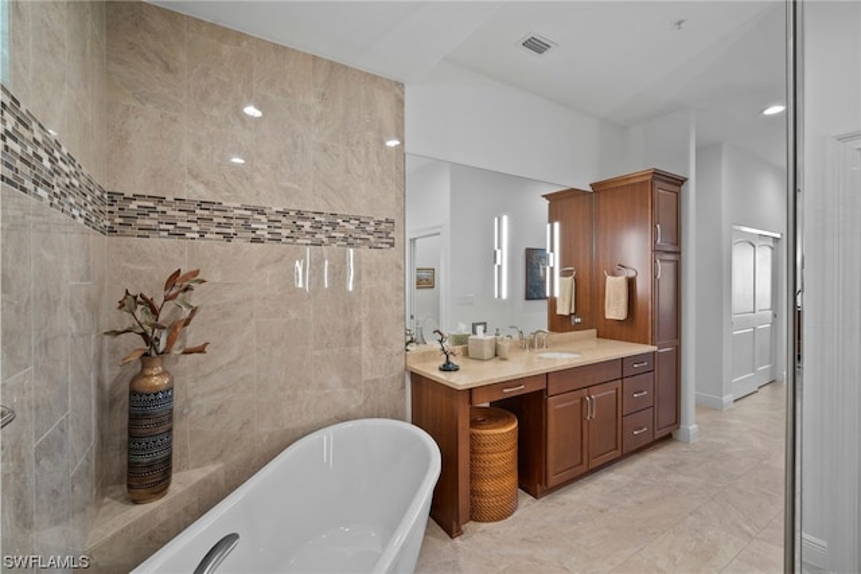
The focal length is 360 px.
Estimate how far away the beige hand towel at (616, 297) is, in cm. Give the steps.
Edges: (616, 276), (616, 320)
Real span ≈ 38.7 cm
Span in pixels = 320 − 276 = 44 px
Depth = focal length × real span ÷ span in pixels = 360 × 38.7 ÷ 44 = 316.6 cm
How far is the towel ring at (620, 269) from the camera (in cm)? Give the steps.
Edges: (604, 271), (637, 273)
Real span ≈ 29.7 cm
Span in pixels = √((637 − 604)² + (273 − 271)²) = 33 px
Depth = focal length × real span ÷ span in pixels = 360 × 29.7 ÷ 33 = 324.0 cm
